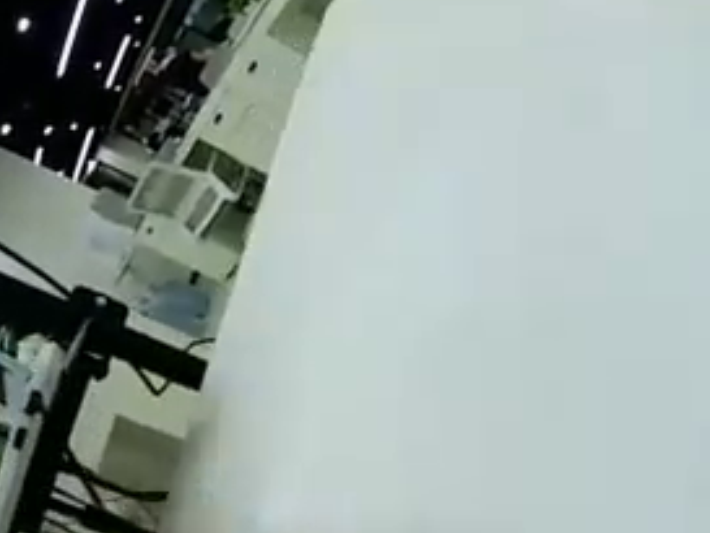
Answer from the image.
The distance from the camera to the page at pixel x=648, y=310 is 123 mm.
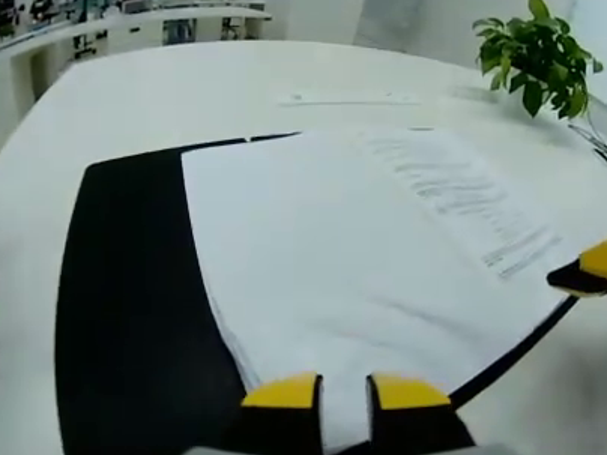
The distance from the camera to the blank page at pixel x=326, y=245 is 225 mm.
